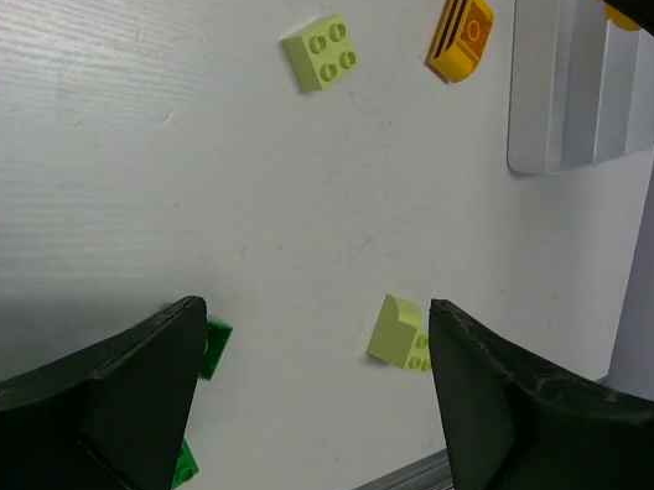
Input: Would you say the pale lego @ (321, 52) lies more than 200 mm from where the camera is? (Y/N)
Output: Y
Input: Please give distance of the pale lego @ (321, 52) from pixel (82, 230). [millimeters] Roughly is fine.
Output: approximately 156 mm
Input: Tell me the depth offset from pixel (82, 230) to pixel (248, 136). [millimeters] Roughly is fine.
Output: approximately 45 mm
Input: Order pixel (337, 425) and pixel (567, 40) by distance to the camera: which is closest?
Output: pixel (337, 425)
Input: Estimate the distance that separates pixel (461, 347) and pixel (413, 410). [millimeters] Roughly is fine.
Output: approximately 341 mm
